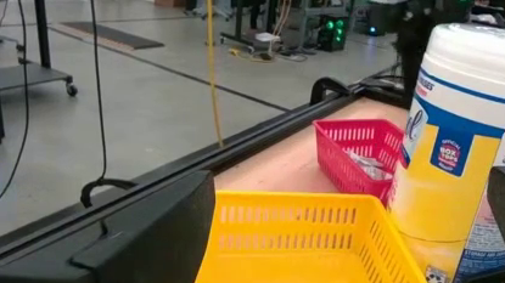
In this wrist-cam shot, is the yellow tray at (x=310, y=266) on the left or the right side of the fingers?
Confirmed: left.
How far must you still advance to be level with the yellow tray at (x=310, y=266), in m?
That'd be 0.172 meters.
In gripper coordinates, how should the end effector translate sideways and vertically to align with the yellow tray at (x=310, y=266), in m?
The gripper should go 0.012 meters to the left and 0.180 meters down.
